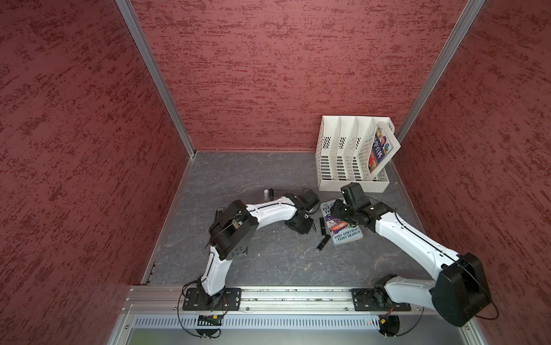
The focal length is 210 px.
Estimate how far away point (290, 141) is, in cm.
121.6
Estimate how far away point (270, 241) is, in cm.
89.9
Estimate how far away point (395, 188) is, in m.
1.08
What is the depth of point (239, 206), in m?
0.53
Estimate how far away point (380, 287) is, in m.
0.67
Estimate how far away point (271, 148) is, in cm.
126.2
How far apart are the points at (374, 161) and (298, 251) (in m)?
0.57
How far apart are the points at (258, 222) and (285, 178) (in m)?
0.62
